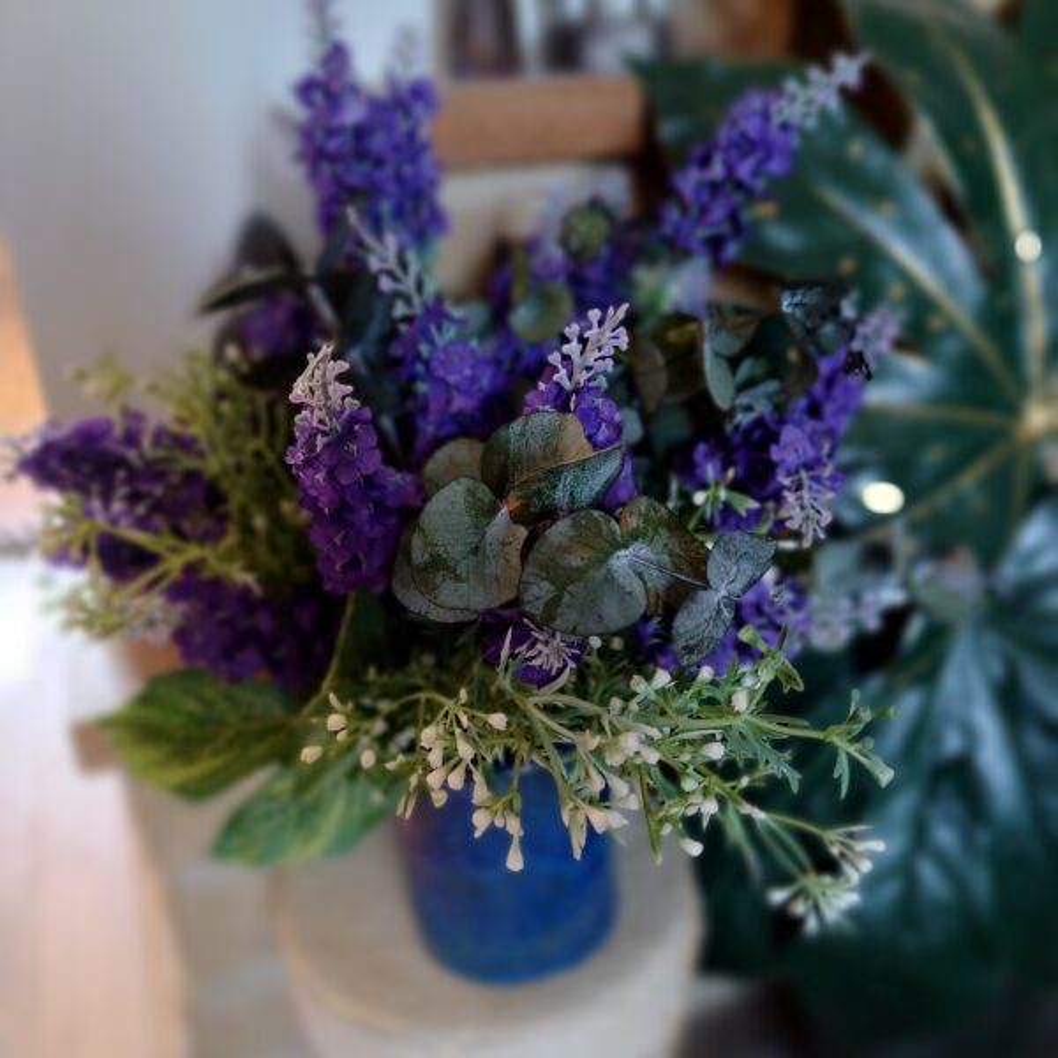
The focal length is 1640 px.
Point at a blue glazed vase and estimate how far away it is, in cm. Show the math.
Pixel: (501, 898)
Edges: (402, 849), (610, 926)
Apparent size = sqrt((610 - 402)^2 + (926 - 849)^2) = 222 px
Real size: about 10.7 cm
Distance = focal length * real size / apparent size = 1640 * 10.7 / 222 = 79.0 cm
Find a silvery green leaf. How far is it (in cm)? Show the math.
Pixel: (547, 466)
Edges: (482, 462), (619, 471)
Apparent size = sqrt((619 - 482)^2 + (471 - 462)^2) = 137 px
Real size: about 4.7 cm
Distance = focal length * real size / apparent size = 1640 * 4.7 / 137 = 56.3 cm
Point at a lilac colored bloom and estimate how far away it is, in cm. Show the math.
Pixel: (346, 482)
Edges: (316, 353), (372, 591)
Apparent size = sqrt((372 - 316)^2 + (591 - 353)^2) = 244 px
Real size: about 8.4 cm
Distance = focal length * real size / apparent size = 1640 * 8.4 / 244 = 56.5 cm
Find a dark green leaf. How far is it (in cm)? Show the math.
Pixel: (201, 730)
Edges: (111, 739), (291, 723)
Apparent size = sqrt((291 - 111)^2 + (739 - 723)^2) = 181 px
Real size: about 8.1 cm
Distance = focal length * real size / apparent size = 1640 * 8.1 / 181 = 73.4 cm
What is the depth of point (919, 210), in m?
0.94
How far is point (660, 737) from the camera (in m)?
0.56
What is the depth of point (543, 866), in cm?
75.9
